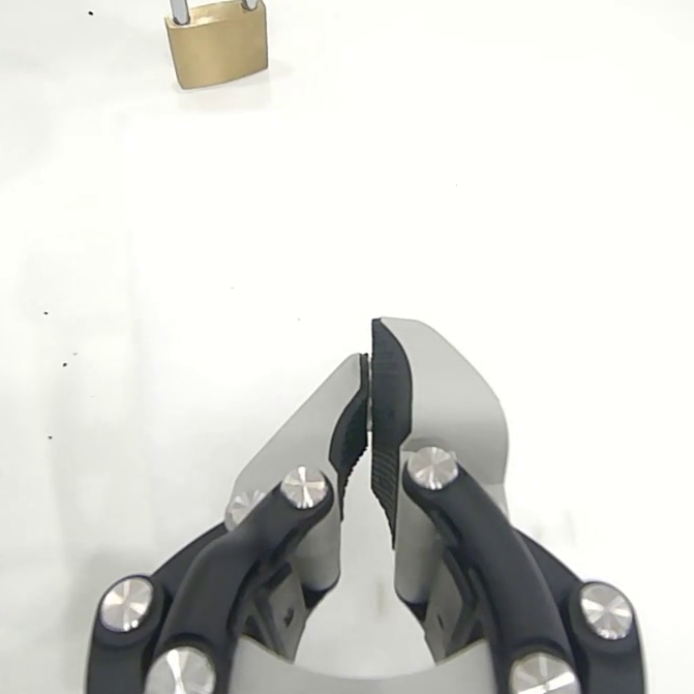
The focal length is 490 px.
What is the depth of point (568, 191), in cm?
24.3
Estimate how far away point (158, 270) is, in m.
0.198
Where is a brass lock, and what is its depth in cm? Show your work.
Pixel: (219, 40)
Edge pixels: (169, 15), (262, 0)
Apparent size = √((262 - 169)² + (15 - 0)²) = 94 px
Real size ≈ 4.1 cm
Distance from the camera = focal length × real size / apparent size = 490 × 4.1 / 94 = 21.4 cm
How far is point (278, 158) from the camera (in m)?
0.226
